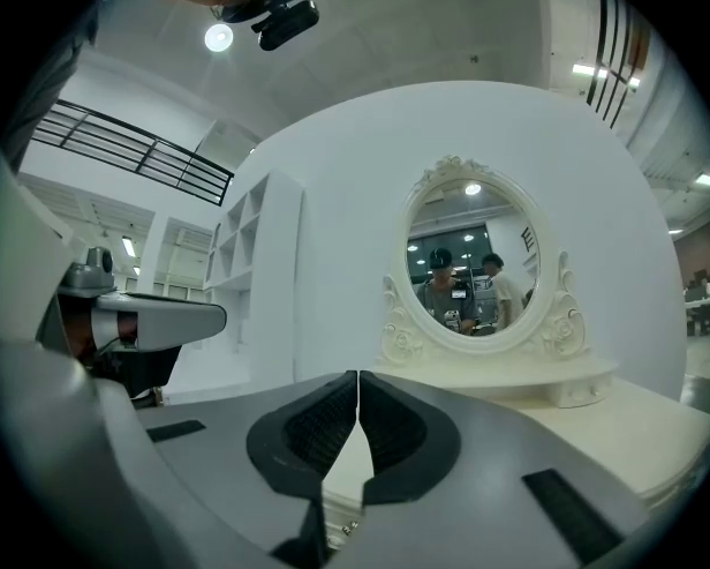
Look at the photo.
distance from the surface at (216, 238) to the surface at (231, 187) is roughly 1.965 m
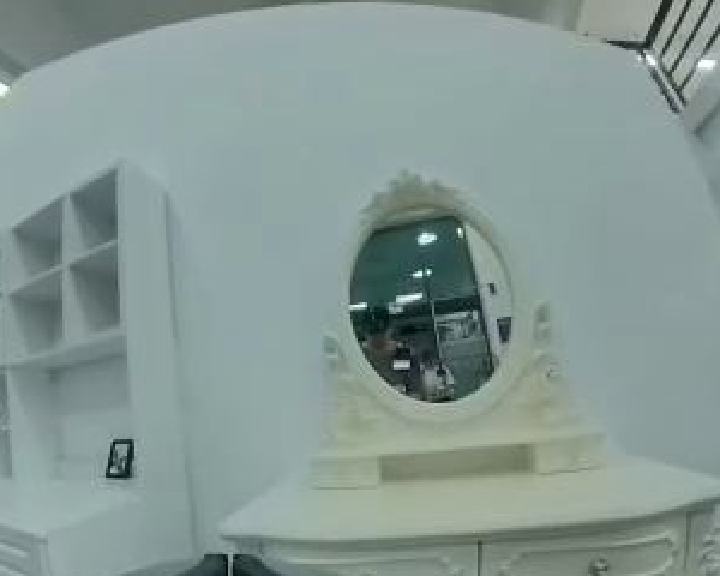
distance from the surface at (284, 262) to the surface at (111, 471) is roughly 1.000 m
